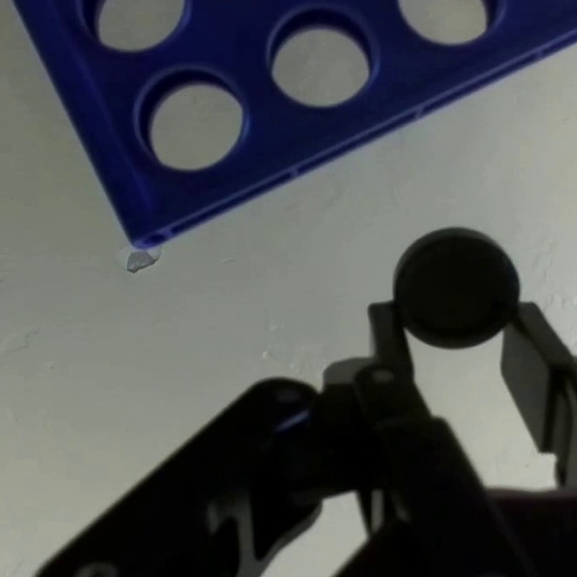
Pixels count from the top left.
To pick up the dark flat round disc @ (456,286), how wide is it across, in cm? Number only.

3.2

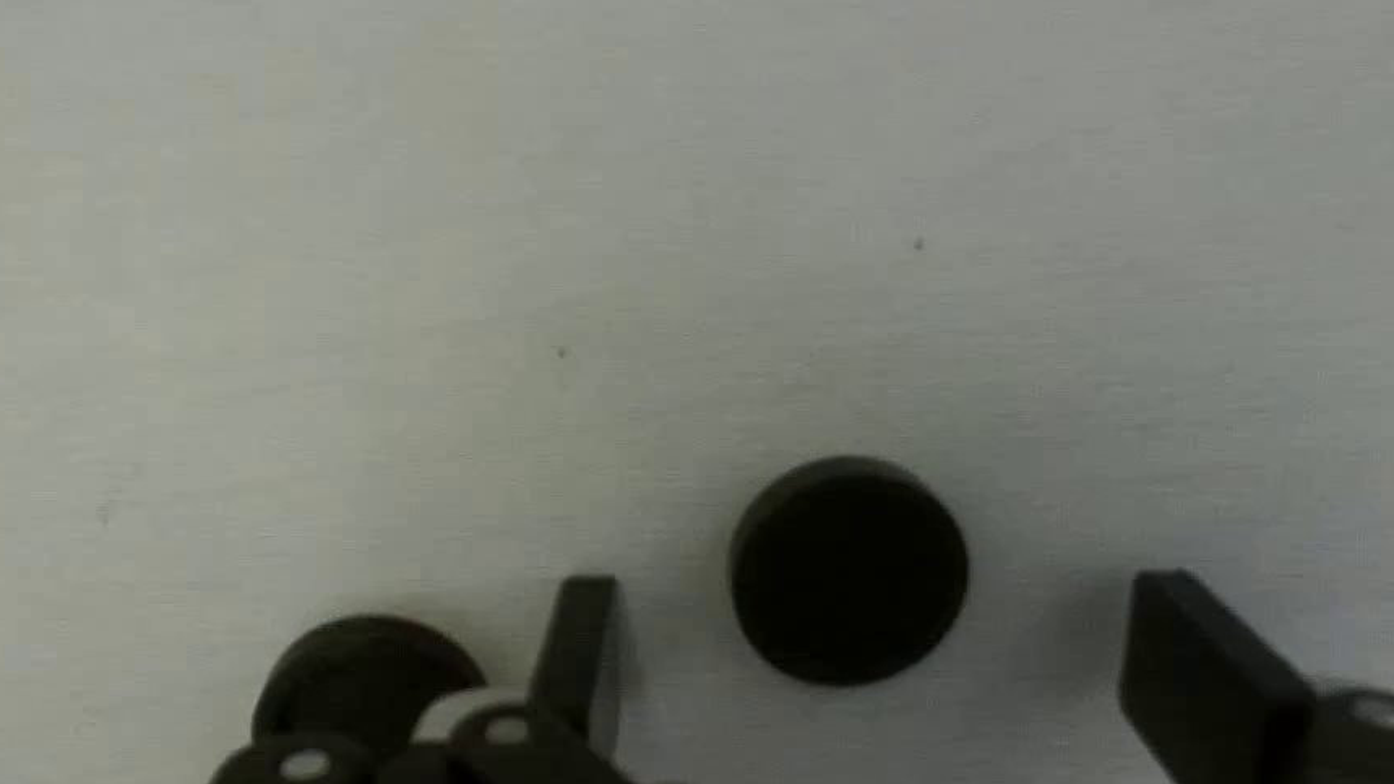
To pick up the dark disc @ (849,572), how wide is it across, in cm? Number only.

3.1

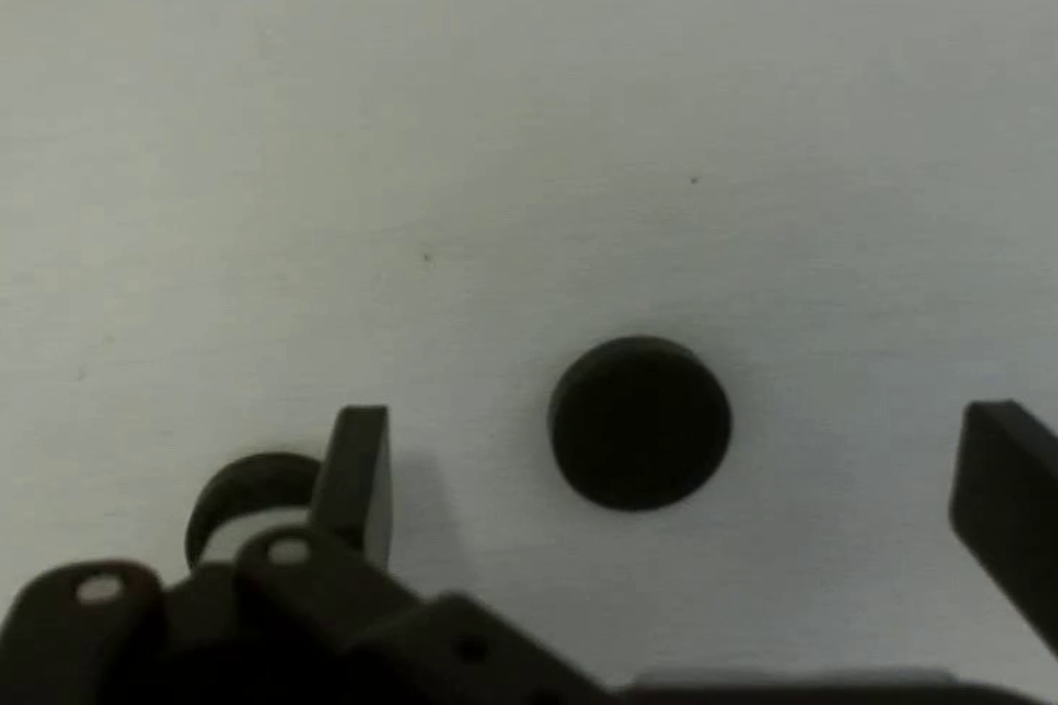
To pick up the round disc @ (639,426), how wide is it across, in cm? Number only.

3.1

